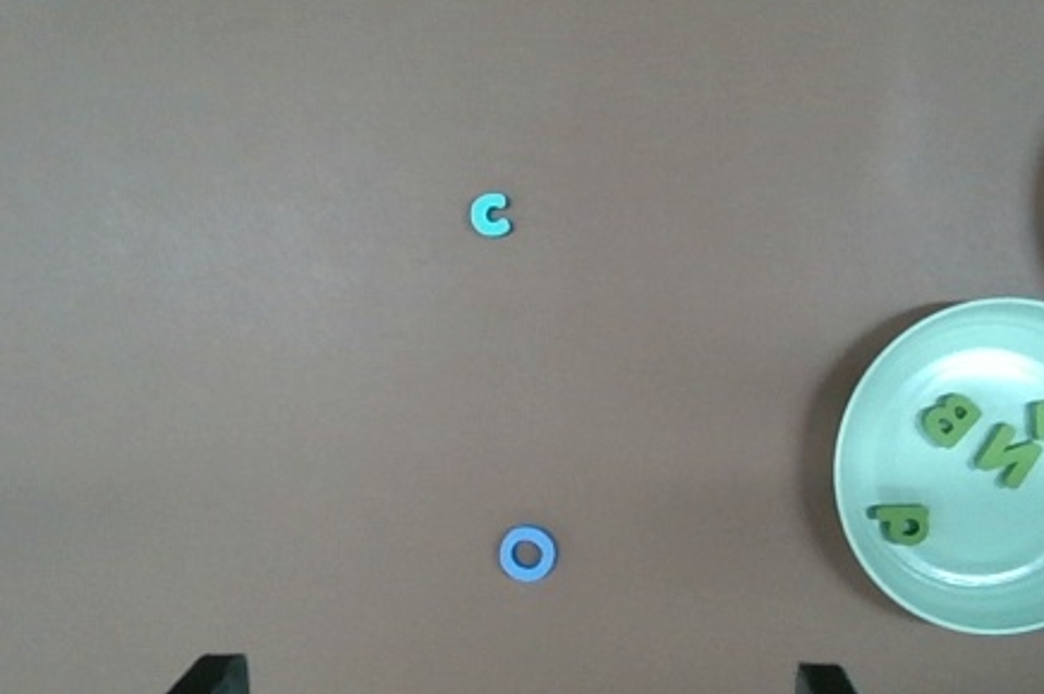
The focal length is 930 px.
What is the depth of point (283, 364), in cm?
54.7
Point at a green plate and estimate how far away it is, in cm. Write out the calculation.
Position in the image: (1002, 419)
Opposite edges: (1002, 300), (1002, 632)
Size in the image = 632 − 300 = 332 px
True size ≈ 19.7 cm
Distance = focal length × true size / size in the image = 930 × 19.7 / 332 = 55.2 cm
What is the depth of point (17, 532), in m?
0.549
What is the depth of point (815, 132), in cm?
54.8
